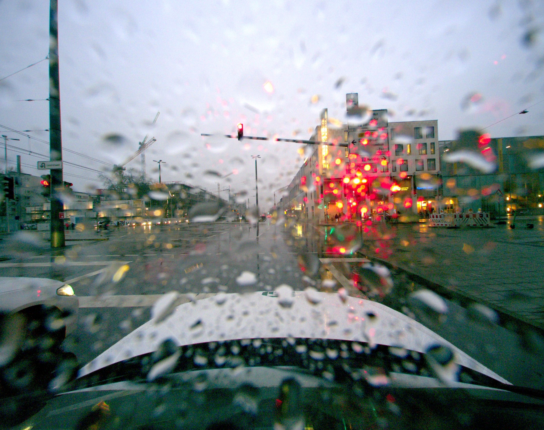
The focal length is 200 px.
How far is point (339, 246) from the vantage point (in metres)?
9.23

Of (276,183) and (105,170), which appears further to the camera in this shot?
(276,183)

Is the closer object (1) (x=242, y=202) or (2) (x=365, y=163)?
(2) (x=365, y=163)

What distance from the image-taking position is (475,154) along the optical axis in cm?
4715

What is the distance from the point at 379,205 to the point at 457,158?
19486mm

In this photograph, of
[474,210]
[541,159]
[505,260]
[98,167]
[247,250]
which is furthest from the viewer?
[541,159]

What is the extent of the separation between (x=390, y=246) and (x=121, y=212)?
262 feet

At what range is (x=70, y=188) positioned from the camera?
10.5 metres

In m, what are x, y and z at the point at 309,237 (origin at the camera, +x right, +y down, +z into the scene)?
(9.25, 6.48, 56.11)

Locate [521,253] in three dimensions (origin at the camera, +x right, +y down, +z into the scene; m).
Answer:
(7.35, 1.16, 6.08)

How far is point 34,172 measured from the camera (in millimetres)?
9818

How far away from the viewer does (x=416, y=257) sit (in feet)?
20.6

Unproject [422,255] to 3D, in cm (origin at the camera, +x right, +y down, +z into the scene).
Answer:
(477, 133, 662)

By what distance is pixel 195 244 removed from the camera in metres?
10.4

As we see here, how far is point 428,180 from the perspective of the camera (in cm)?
4740

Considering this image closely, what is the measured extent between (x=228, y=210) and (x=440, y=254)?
35750 millimetres

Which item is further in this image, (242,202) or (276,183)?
(276,183)

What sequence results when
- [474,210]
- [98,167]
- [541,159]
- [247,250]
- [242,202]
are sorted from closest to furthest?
[247,250]
[98,167]
[474,210]
[242,202]
[541,159]

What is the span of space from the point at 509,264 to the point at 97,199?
64088mm

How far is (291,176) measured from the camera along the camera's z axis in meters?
56.1

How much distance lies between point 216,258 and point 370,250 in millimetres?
5955

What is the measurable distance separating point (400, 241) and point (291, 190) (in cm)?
4762

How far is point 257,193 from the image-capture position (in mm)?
45971
